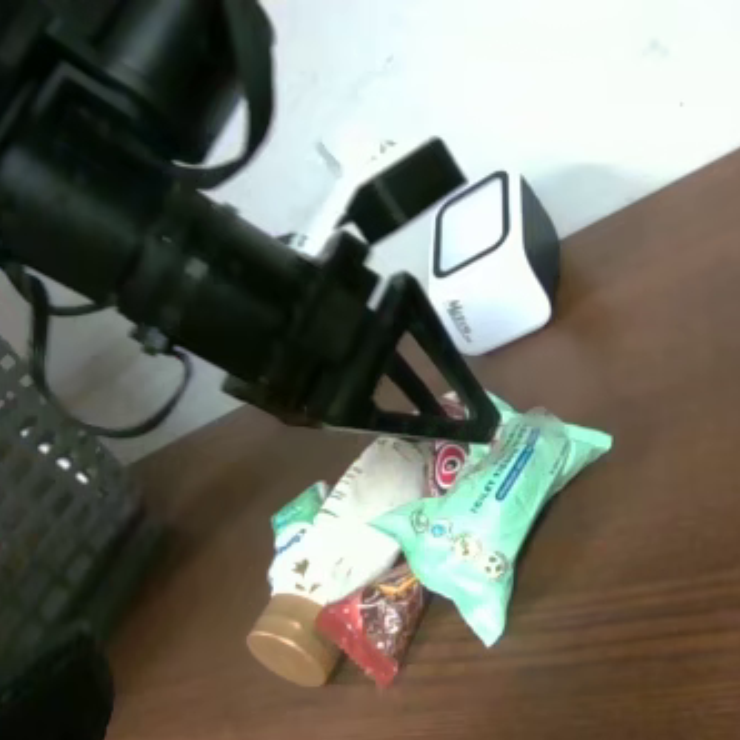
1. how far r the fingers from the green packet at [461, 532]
24.9 cm
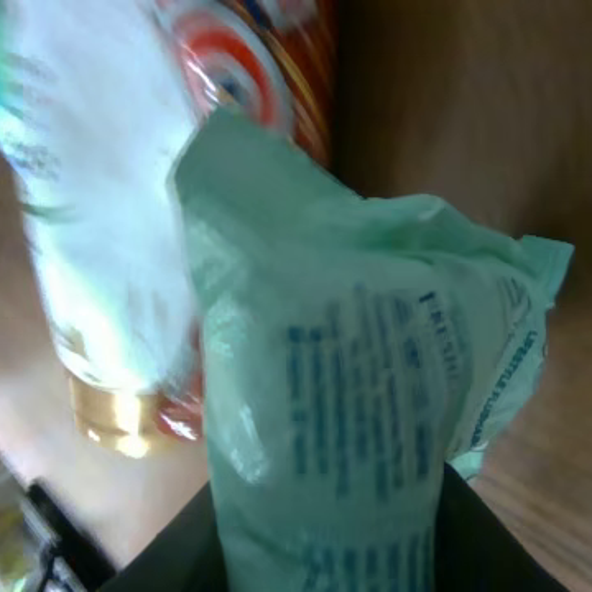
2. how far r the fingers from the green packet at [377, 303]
4.9 cm
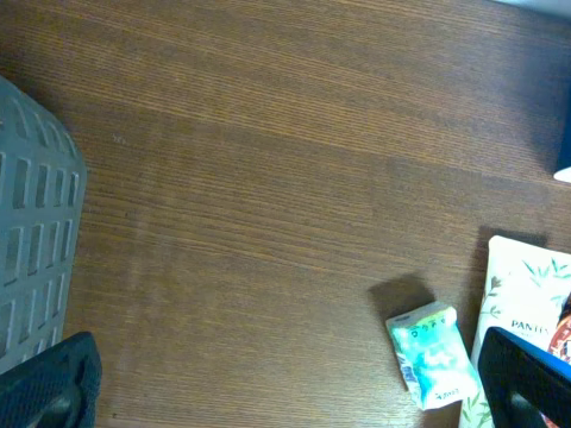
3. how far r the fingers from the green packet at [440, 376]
25.0 cm
